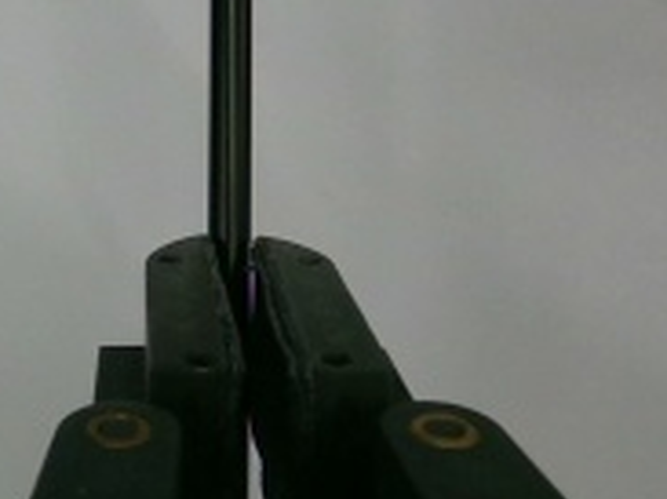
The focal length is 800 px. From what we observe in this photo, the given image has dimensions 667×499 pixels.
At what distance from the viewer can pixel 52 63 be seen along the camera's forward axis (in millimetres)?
174

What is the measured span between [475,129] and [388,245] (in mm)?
33

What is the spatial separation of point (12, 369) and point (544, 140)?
0.413 feet

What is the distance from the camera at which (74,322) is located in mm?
163

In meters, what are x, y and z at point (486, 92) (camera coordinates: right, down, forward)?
(0.033, -0.035, 0.187)

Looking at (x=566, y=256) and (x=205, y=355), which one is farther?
(x=566, y=256)

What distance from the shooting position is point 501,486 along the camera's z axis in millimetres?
66

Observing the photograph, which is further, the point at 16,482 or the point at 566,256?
the point at 566,256

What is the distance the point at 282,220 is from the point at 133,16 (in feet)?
0.195

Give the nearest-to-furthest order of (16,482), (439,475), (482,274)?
(439,475)
(16,482)
(482,274)

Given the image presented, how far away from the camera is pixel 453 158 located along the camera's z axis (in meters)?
0.183

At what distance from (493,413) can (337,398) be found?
4.17 inches

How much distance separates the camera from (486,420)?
75 millimetres

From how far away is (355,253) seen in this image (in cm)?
17.6

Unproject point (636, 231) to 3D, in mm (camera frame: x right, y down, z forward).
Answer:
(62, -4, 185)

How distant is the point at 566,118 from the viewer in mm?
188

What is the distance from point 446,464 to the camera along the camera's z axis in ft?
0.222

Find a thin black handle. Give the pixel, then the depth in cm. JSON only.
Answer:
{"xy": [231, 20], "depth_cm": 8.9}
